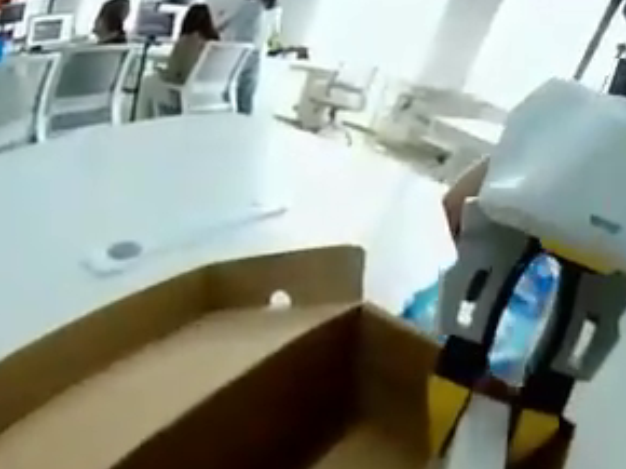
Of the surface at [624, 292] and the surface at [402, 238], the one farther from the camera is the surface at [402, 238].
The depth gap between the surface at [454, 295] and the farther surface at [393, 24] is 4530 mm.
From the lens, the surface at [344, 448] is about 280 mm away.
